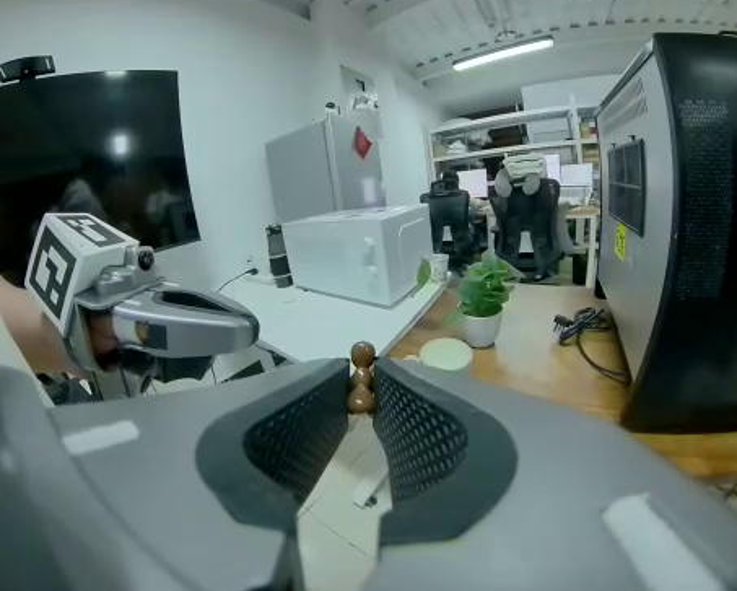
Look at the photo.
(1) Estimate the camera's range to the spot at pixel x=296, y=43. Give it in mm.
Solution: 1212 mm.
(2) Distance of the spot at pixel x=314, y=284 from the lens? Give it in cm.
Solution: 86.0 cm.
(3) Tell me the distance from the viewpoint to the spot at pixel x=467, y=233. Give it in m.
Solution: 2.415 m.
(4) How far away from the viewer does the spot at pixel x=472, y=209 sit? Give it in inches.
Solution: 98.5 in.
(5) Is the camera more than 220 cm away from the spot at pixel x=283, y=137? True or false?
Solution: False.
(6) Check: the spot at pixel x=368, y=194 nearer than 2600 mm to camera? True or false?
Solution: True.
